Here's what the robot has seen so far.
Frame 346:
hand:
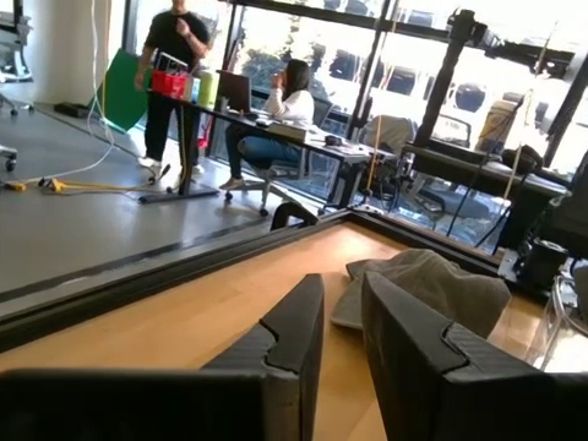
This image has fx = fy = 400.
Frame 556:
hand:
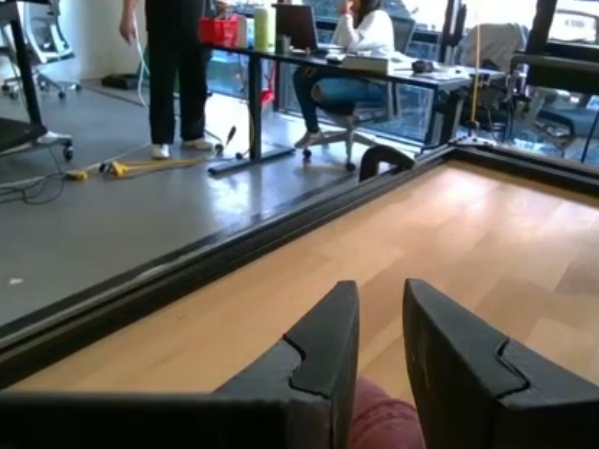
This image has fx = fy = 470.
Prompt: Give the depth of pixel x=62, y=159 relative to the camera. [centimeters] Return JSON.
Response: {"value_cm": 308}

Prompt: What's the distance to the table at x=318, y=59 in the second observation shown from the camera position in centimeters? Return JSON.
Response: {"value_cm": 236}

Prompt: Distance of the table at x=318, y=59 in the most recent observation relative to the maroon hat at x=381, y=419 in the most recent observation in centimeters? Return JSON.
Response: {"value_cm": 232}

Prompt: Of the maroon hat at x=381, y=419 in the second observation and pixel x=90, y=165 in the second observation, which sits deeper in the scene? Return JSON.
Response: {"value": "pixel x=90, y=165 in the second observation"}

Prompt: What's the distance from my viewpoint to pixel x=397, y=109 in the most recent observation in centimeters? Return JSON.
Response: {"value_cm": 316}

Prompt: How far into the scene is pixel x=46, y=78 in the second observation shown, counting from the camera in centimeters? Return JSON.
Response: {"value_cm": 430}

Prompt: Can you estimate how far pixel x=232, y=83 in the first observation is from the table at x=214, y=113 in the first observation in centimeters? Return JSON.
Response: {"value_cm": 33}

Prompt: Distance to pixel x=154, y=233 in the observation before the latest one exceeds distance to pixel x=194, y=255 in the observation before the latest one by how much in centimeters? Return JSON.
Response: {"value_cm": 199}

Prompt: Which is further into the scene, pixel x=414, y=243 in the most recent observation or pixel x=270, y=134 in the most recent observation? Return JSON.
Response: {"value": "pixel x=270, y=134 in the most recent observation"}

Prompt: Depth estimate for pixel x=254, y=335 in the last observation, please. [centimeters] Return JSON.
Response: {"value_cm": 35}

